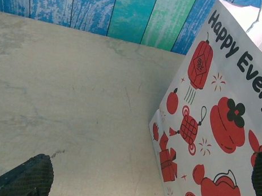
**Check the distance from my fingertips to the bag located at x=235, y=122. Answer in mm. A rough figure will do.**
146 millimeters

